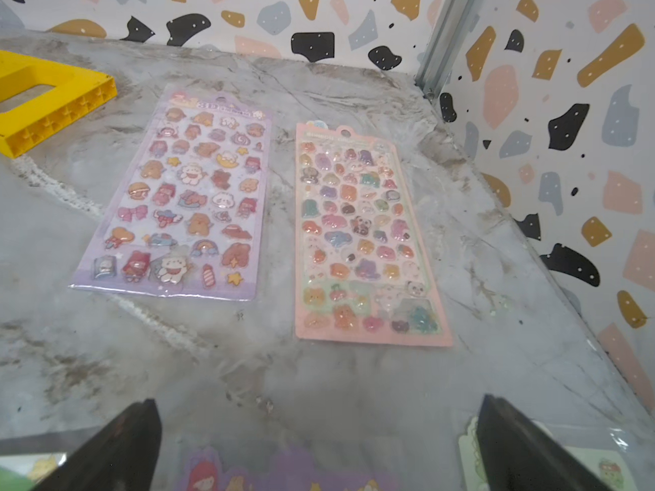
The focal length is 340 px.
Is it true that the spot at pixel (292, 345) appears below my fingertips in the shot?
No.
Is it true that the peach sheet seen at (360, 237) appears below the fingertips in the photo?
No.
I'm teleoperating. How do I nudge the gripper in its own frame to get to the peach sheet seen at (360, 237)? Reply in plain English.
In the end effector's own frame, reaching the peach sheet seen at (360, 237) takes a move of 2.7 cm right, 2.7 cm down and 14.9 cm forward.
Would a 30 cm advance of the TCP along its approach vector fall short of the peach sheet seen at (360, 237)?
No.
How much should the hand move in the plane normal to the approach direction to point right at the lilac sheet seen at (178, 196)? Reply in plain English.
9.7 cm left and 0.1 cm up in the gripper's frame.
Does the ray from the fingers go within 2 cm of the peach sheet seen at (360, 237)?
No.
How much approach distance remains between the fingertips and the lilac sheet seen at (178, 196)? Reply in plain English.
The lilac sheet seen at (178, 196) is 15.0 cm ahead.
